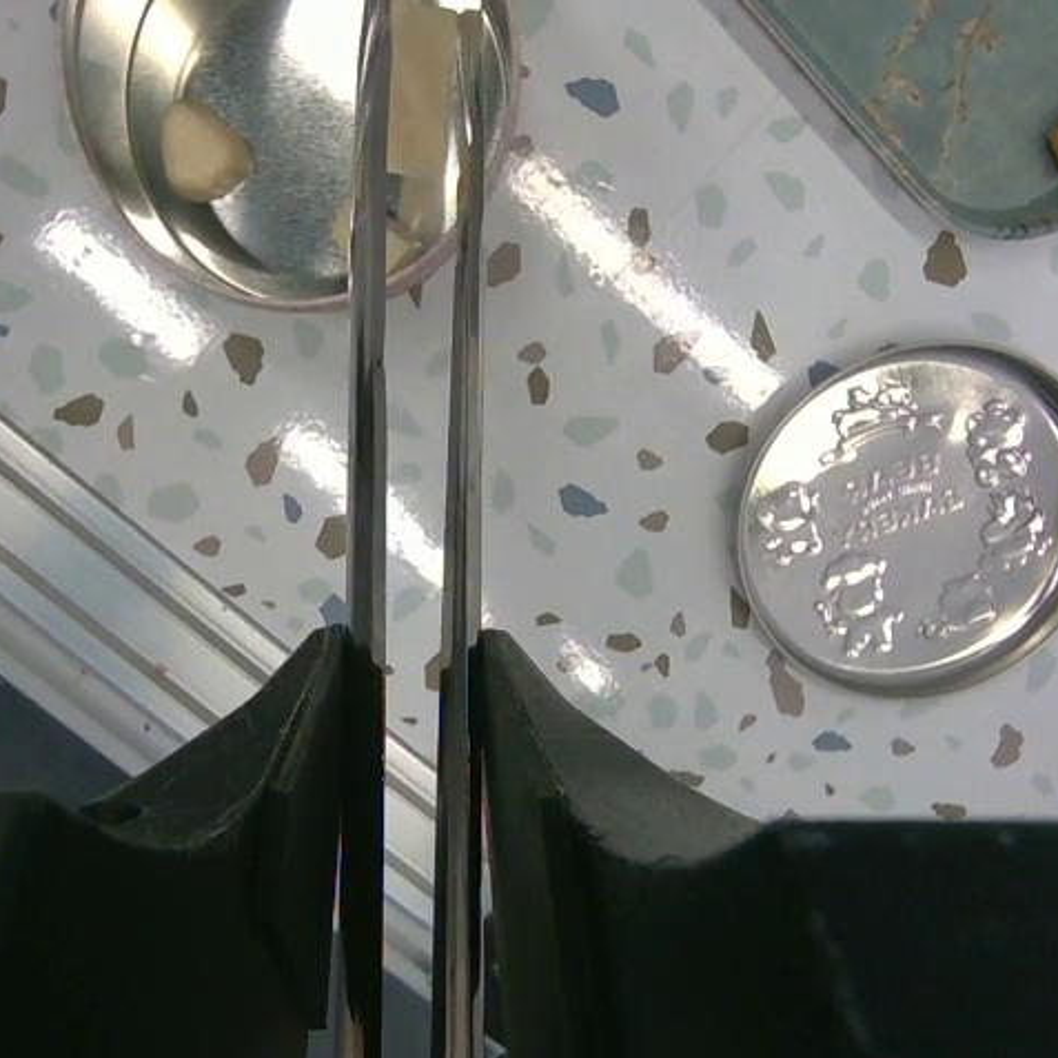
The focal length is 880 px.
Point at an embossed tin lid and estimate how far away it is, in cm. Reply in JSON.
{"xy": [923, 515], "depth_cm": 33.5}
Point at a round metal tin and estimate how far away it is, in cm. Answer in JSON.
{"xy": [267, 60], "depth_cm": 30.4}
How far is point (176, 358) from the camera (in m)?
0.334
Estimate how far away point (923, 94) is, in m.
0.297
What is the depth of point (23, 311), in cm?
33.1
